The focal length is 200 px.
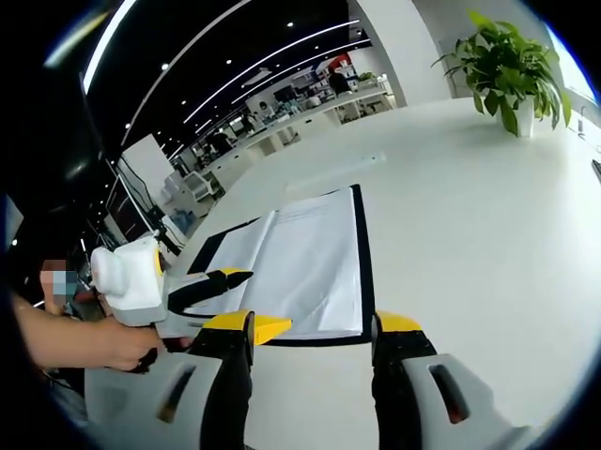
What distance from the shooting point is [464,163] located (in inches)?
11.60

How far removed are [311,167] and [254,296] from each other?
46.4 centimetres

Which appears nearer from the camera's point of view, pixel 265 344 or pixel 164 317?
pixel 164 317

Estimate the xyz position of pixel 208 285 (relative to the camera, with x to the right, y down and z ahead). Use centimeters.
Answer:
(-11.9, 6.8, 20.9)

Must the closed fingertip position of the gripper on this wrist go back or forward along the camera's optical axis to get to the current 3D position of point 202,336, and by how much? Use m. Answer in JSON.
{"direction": "back", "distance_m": 0.052}

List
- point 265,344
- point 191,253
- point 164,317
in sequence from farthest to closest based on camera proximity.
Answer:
1. point 191,253
2. point 265,344
3. point 164,317

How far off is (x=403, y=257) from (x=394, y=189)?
0.523ft

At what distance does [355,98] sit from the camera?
1894 millimetres

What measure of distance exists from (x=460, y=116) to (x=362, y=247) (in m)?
0.665

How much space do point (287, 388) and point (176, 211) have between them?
4.407 meters

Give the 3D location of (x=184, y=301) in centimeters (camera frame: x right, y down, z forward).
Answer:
(-13.8, 8.1, 17.8)

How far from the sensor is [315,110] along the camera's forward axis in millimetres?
2436

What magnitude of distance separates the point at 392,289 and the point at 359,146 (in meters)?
0.511

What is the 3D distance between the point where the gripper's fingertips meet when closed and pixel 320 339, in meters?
0.095

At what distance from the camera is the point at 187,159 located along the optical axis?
4.416 m

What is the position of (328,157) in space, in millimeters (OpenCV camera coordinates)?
(65, -240, 628)

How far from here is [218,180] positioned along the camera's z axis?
2.825m

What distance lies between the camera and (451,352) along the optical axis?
0.119 metres

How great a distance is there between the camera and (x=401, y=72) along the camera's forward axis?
1.716 m

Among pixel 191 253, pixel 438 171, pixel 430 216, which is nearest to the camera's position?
pixel 430 216

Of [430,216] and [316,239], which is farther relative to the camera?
[316,239]

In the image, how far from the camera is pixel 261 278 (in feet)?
1.006

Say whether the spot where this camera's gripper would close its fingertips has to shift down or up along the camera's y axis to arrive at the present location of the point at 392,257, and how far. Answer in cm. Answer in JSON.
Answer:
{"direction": "up", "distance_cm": 2.5}

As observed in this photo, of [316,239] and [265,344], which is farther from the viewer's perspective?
[316,239]

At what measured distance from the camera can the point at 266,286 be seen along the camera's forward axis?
288 millimetres

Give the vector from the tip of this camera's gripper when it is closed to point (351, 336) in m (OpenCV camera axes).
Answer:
(0.042, 0.052, 0.059)

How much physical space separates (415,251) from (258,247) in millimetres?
278
